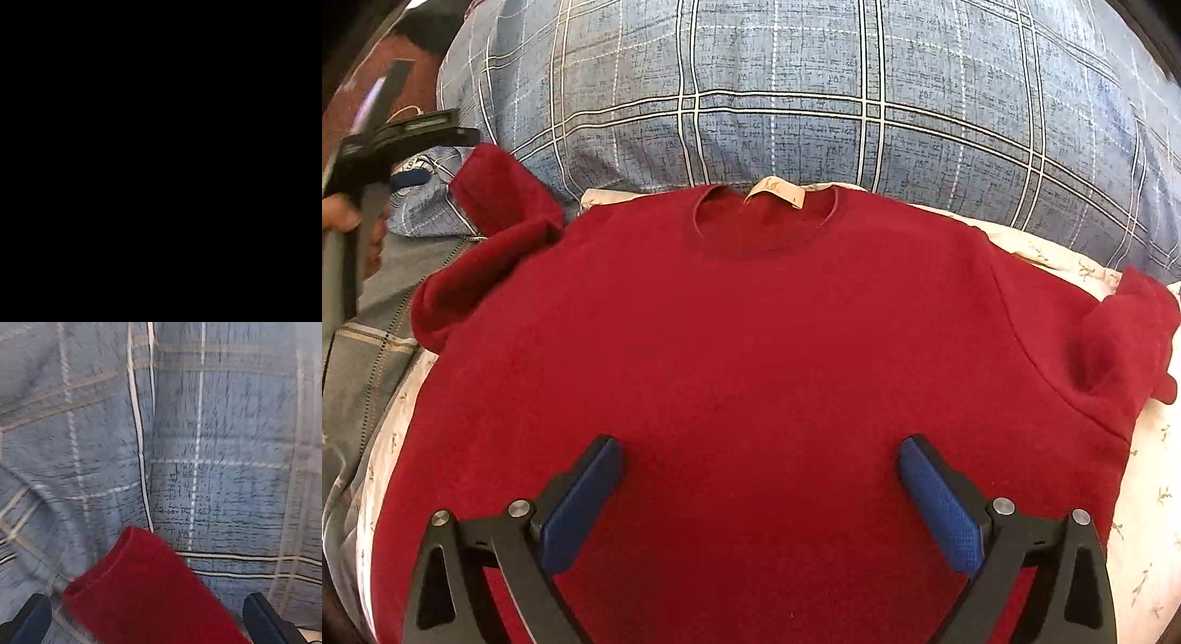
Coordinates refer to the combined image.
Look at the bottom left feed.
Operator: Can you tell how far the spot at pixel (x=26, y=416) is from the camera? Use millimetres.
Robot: Maybe 166 mm.
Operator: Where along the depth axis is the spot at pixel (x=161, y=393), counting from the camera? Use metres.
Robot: Close to 0.168 m.
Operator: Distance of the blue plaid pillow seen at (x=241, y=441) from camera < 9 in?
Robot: Yes.
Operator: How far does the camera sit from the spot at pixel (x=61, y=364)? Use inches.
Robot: About 6.3 in from the camera.
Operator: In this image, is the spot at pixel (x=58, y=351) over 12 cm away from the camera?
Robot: Yes.
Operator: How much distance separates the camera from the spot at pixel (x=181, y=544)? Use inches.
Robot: The depth is 6.9 in.
